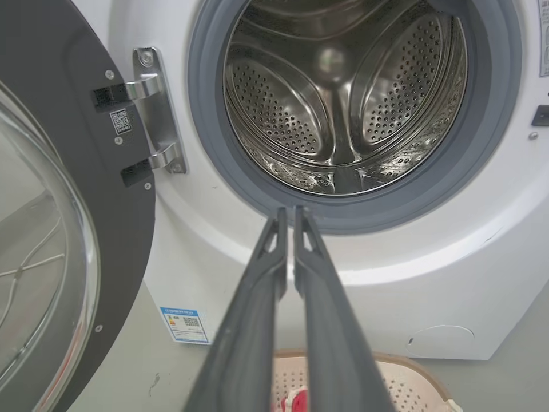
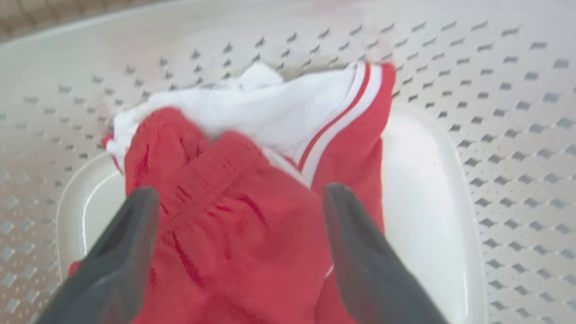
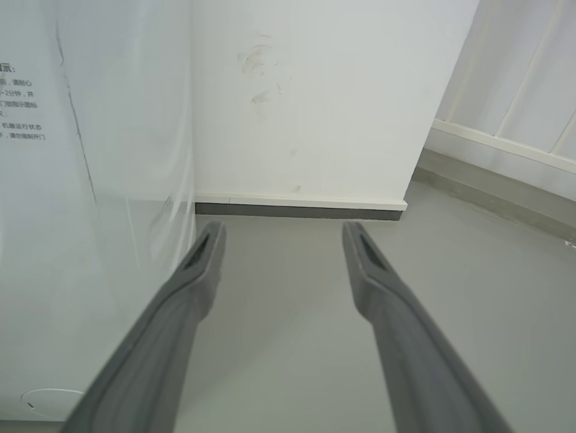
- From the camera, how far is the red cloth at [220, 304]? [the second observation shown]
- Roughly 7.4 inches.
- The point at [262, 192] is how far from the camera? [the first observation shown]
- Roughly 14.7 inches.
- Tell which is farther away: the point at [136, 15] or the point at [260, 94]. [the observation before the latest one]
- The point at [260, 94].
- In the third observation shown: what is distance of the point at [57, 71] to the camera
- Roughly 6.6 inches.
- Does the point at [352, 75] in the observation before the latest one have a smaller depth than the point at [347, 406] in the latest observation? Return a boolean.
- True
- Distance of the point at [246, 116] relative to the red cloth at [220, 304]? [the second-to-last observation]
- Roughly 3.8 inches.
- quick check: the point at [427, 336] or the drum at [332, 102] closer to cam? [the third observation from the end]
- The point at [427, 336].
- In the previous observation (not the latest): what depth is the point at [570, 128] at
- Roughly 8.4 inches.
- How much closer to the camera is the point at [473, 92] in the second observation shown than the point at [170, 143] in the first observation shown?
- 4.0 inches.
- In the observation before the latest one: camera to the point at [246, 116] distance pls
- Roughly 8.8 inches.
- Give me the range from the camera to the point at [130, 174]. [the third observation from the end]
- Roughly 11.7 inches.
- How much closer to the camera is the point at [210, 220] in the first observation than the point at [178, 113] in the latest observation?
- 5.2 inches.
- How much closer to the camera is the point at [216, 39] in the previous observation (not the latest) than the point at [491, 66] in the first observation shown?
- 3.3 inches.
